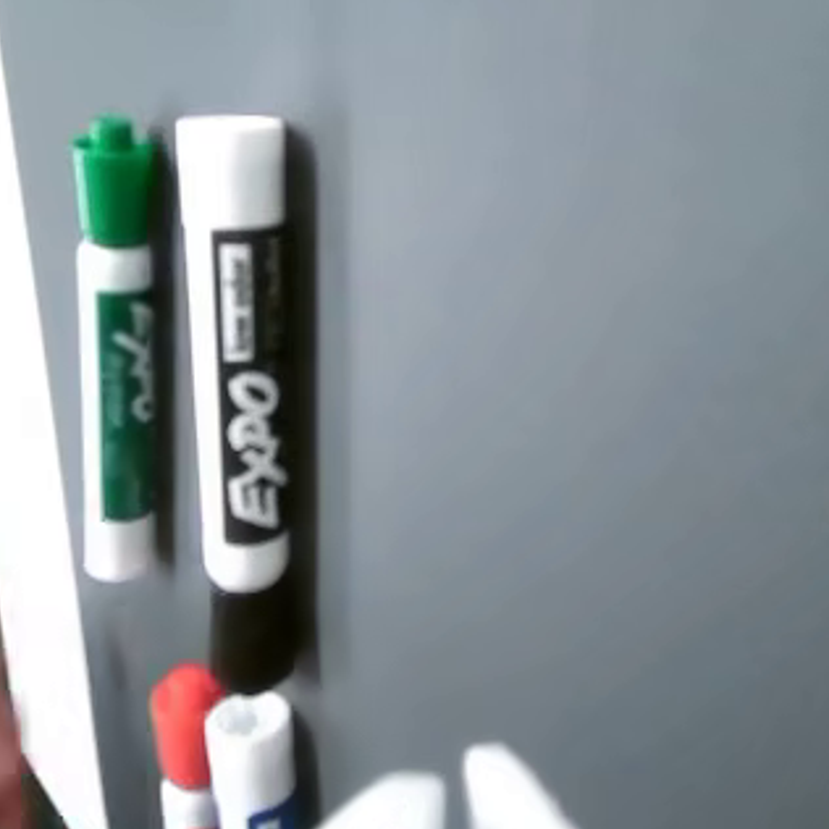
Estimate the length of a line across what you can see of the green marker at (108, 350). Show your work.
Actual size ≈ 1.8 cm
Edges: (80, 350), (153, 350)
Size in the image = 153 - 80 = 73 px
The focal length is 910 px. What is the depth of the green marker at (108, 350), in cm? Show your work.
Distance from the camera = focal length · actual size / size in the image = 910 · 1.8 / 73 = 22.4 cm
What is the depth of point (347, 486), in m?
0.173
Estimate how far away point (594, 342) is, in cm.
11.8
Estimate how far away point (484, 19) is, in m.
0.123
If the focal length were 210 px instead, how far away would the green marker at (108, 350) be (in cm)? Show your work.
Distance from the camera = focal length · actual size / size in the image = 210 · 1.8 / 73 = 5.2 cm
